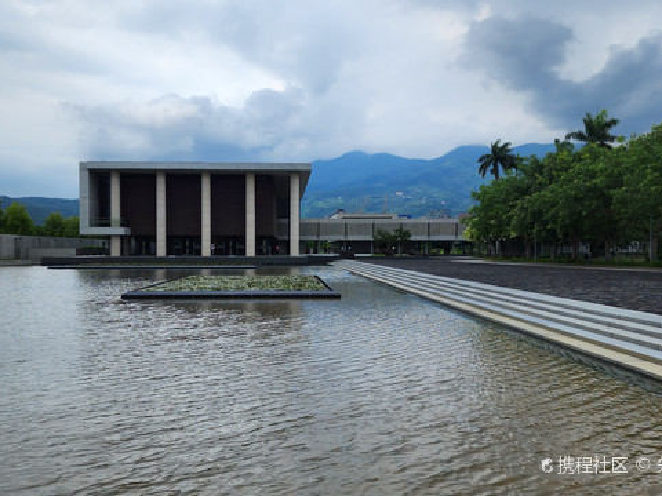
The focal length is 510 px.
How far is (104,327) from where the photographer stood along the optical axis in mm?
11528

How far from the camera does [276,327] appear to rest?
11.9 metres

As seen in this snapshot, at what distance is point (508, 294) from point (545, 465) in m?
12.2

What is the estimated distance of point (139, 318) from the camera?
12.9m

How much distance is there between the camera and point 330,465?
4.40m

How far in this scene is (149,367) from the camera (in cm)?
779

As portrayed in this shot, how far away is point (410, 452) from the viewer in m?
4.73

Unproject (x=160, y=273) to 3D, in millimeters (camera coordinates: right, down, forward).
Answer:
(-12436, 1867, 36643)

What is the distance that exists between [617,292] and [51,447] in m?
18.6

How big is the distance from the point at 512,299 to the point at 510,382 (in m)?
8.53

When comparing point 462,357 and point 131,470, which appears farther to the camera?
point 462,357

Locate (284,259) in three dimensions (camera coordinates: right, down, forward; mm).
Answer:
(-4844, 1225, 53012)

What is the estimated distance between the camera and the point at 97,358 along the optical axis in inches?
325

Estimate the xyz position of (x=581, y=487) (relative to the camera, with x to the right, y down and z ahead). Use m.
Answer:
(1.96, 1.88, 4.18)

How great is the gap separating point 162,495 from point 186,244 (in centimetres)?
6410

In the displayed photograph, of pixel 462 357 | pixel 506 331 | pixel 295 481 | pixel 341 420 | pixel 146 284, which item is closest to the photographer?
pixel 295 481

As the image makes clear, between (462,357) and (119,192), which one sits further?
(119,192)

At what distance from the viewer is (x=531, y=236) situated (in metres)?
58.0

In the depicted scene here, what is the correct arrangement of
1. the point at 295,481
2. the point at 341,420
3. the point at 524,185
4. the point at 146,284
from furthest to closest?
the point at 524,185
the point at 146,284
the point at 341,420
the point at 295,481

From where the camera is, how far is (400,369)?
310 inches

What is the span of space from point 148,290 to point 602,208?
39.4 metres

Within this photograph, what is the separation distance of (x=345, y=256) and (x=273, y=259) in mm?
16666

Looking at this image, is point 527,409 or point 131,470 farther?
point 527,409
